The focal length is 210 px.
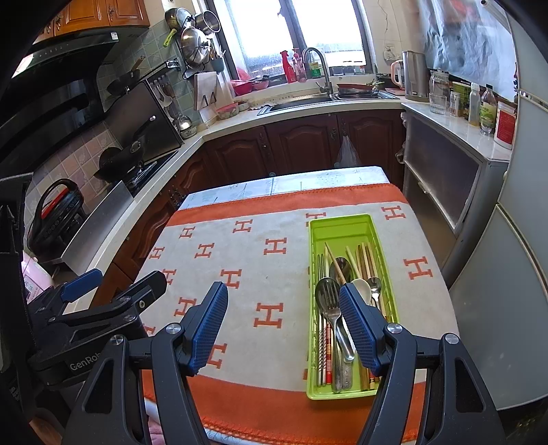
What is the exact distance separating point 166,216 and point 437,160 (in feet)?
3.62

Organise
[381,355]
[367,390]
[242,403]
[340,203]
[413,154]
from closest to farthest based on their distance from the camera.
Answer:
[381,355]
[367,390]
[242,403]
[340,203]
[413,154]

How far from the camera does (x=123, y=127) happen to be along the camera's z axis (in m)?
0.81

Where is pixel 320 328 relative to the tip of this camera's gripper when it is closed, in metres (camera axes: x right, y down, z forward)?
(0.052, 0.098, 0.149)

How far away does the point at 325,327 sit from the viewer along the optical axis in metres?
0.28

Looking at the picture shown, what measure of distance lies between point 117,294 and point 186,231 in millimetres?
301

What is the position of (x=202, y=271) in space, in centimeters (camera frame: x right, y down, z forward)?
(-17.4, 7.7, 42.3)

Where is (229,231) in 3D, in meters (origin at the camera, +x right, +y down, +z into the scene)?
(-0.130, -0.009, 0.496)

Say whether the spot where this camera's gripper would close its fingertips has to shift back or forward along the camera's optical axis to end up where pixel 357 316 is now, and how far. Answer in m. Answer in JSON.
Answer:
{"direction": "back", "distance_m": 0.040}

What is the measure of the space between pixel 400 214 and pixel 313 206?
8.02 inches

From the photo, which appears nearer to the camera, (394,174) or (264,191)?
(264,191)

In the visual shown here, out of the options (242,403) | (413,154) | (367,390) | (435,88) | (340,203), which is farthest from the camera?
(413,154)

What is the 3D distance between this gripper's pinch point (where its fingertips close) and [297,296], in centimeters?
21.6

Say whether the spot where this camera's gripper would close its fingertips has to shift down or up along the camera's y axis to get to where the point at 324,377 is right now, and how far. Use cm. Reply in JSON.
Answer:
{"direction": "down", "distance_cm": 15.0}

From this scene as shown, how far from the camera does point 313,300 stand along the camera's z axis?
279 millimetres

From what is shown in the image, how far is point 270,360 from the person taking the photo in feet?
0.87

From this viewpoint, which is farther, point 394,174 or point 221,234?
point 394,174

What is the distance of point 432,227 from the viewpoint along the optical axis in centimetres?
79.4

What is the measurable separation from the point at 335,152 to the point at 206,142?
70.7 cm

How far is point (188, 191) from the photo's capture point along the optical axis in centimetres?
89.7

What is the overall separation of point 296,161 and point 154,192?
0.73 metres

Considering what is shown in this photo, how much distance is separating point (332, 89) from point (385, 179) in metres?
1.07

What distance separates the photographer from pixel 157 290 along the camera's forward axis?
0.13 m

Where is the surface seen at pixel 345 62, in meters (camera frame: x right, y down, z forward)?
(0.449, -1.265, 1.093)

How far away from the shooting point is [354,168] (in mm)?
581

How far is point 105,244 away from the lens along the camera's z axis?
1.455 feet

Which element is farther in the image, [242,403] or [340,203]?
[340,203]
